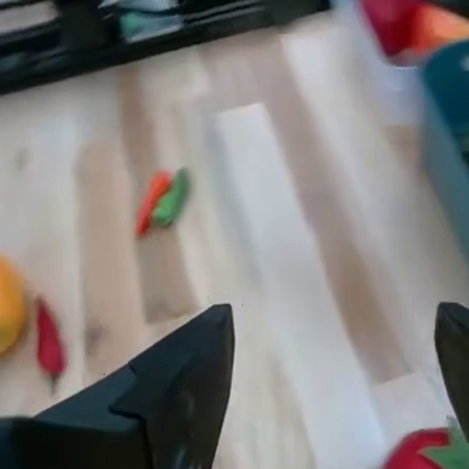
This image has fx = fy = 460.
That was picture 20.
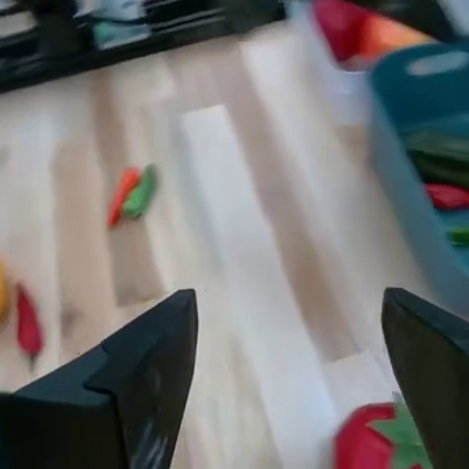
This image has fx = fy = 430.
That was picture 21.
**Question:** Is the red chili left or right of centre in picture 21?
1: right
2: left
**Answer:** 2: left

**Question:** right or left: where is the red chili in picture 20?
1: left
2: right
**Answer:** 1: left

